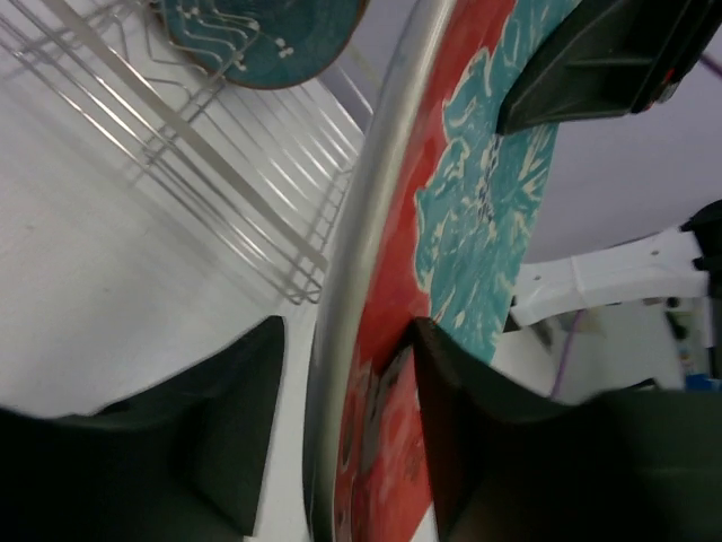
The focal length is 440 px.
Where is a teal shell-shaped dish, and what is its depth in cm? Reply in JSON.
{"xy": [266, 44], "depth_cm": 42.8}
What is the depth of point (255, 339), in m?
0.118
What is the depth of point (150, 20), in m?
0.438
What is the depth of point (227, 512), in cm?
8.7
